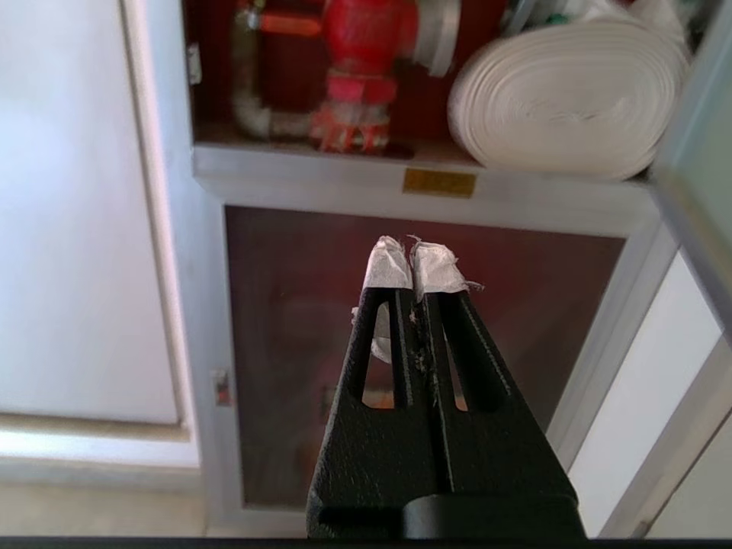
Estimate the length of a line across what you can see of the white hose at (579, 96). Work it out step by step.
True size ≈ 26.2 cm
Endpoints: (454, 86), (674, 104)
Apparent size = √((674 - 454)² + (104 - 86)²) = 221 px
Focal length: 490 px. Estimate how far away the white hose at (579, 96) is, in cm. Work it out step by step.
Distance from the camera = focal length · true size / apparent size = 490 · 26.2 / 221 = 58.1 cm
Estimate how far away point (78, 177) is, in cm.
87.6
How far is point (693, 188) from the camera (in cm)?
53.3
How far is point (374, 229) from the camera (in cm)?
65.1
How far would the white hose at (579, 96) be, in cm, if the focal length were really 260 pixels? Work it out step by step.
Distance from the camera = focal length · true size / apparent size = 260 · 26.2 / 221 = 30.8 cm
